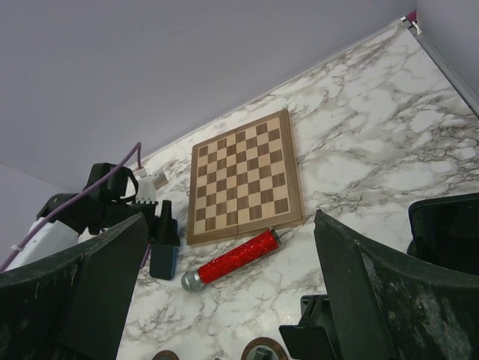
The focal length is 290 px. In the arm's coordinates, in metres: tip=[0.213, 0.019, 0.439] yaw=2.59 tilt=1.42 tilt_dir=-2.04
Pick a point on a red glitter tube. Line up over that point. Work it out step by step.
Red glitter tube: pixel (265, 243)
Spot straight below the gripper: (371, 309)
Error right in the picture ≈ -0.164 m
Error up in the picture ≈ 0.129 m
Picture right, in the arm's axes = (cos(yaw), sin(yaw)) = (cos(2.59), sin(2.59)) = (-0.852, 0.524)
Picture up, in the arm's axes = (-sin(yaw), cos(yaw)) = (-0.524, -0.852)
Move = error right × picture right + error up × picture up = -0.164 × (-0.852, 0.524) + 0.129 × (-0.524, -0.852) = (0.072, -0.196) m
Target = tip + move = (0.213, 0.019) + (0.072, -0.196) = (0.285, -0.177) m
Length of the move = √(0.072² + (-0.196)²) = 0.209 m
Already lined up (within 0.02 m)? 0.209 ≥ 0.02, so no
